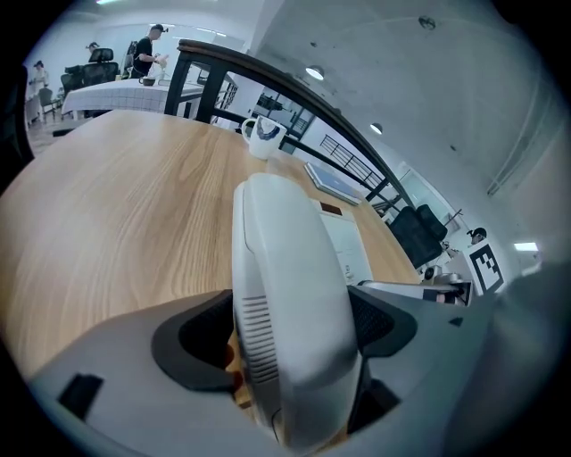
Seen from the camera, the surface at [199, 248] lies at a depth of 124mm.
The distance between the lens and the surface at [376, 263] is 288mm.
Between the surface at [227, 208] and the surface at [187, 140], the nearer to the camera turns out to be the surface at [227, 208].
